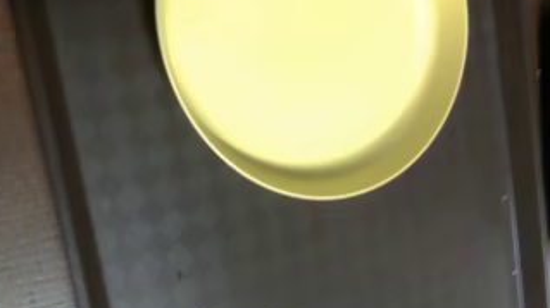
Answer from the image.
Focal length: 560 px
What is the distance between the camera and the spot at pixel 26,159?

roughly 23.8 centimeters

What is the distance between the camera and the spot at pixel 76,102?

roughly 24.7 centimeters

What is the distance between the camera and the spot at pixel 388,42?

roughly 32.2 centimeters

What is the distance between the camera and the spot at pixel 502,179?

roughly 38.4 centimeters

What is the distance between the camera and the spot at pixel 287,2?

roughly 29.0 centimeters

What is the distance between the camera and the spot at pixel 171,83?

roughly 25.8 centimeters

